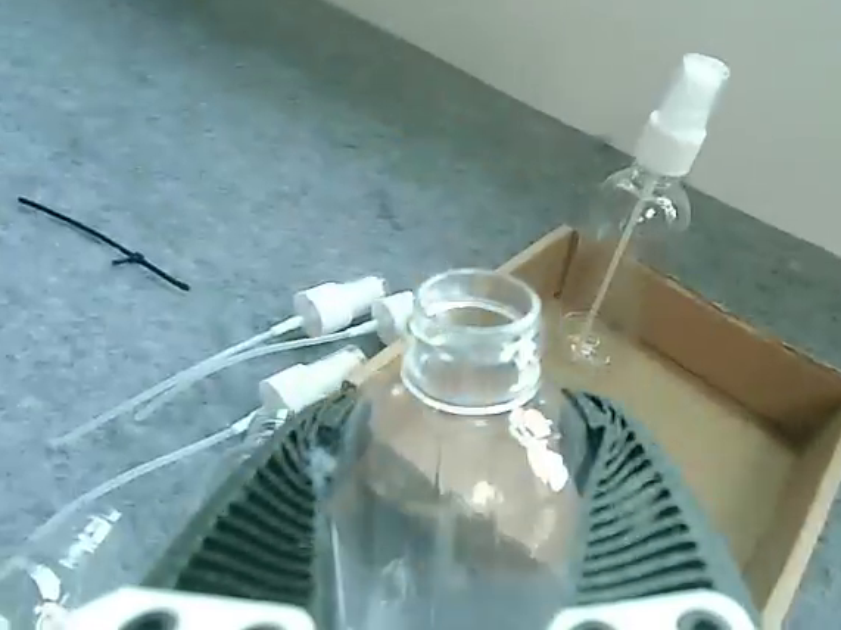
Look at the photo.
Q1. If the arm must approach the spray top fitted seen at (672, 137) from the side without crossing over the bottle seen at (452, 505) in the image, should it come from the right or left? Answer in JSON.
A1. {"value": "right"}

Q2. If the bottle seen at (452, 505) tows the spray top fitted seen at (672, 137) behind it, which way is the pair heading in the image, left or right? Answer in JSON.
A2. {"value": "left"}

